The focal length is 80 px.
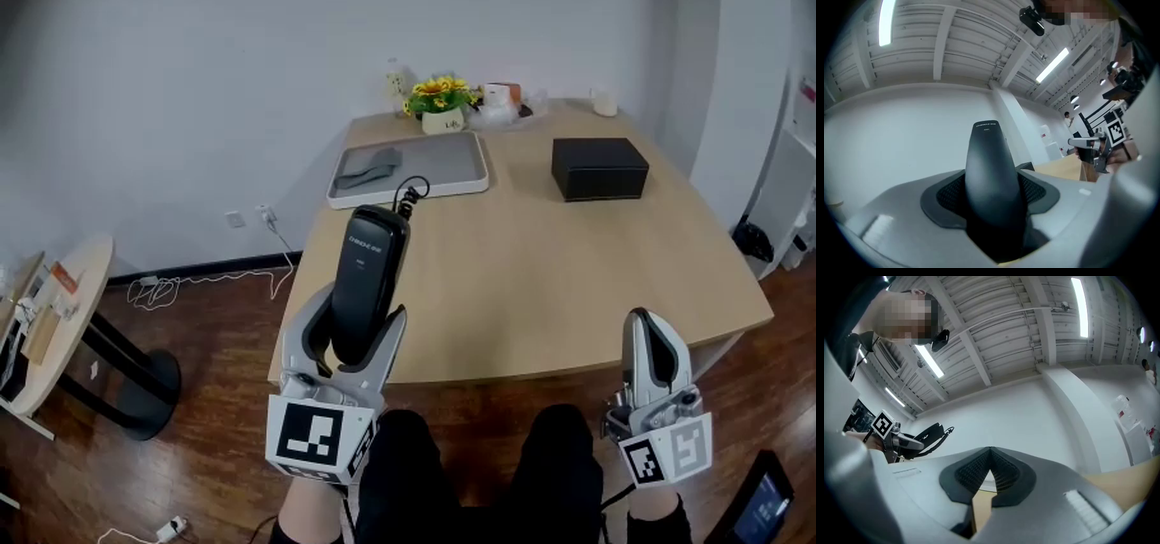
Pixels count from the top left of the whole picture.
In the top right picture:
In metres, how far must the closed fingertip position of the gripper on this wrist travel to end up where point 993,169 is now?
0.019

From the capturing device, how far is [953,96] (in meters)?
1.332

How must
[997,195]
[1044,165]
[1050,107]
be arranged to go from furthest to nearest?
[1050,107] > [1044,165] > [997,195]

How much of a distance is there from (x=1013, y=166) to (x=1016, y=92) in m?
2.872

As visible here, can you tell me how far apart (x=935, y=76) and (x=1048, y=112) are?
4607mm

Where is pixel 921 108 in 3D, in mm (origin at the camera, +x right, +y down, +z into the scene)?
(-1096, -386, 968)

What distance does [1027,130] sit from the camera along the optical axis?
1421 millimetres

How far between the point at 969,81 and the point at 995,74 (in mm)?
721

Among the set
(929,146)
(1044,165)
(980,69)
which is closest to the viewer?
(1044,165)

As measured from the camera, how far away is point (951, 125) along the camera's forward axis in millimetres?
1110

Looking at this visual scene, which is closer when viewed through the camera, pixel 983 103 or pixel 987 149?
pixel 987 149

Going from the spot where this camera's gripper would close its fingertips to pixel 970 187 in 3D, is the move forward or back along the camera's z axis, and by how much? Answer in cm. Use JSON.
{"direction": "back", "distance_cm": 2.9}

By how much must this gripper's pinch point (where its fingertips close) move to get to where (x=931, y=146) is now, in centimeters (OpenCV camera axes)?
(-79.2, 11.6, 75.9)

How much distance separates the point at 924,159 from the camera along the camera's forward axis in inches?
30.03

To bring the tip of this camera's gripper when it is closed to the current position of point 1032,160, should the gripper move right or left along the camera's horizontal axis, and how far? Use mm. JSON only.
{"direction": "right", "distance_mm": 628}

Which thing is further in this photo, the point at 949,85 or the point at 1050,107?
the point at 1050,107

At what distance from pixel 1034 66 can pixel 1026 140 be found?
2.254 metres

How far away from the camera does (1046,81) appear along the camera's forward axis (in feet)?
7.525

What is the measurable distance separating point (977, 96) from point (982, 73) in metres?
0.659

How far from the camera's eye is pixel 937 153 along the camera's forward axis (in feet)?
2.851

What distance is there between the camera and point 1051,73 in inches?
80.97

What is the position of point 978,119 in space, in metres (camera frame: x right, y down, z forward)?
(-0.242, -0.242, 1.380)

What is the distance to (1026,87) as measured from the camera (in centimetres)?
247.1

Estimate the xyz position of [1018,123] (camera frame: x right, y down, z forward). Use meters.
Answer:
(0.487, -0.185, 1.422)

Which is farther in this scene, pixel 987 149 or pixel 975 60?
pixel 975 60

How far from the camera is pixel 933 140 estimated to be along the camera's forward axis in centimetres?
90.6

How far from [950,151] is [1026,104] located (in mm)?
2706
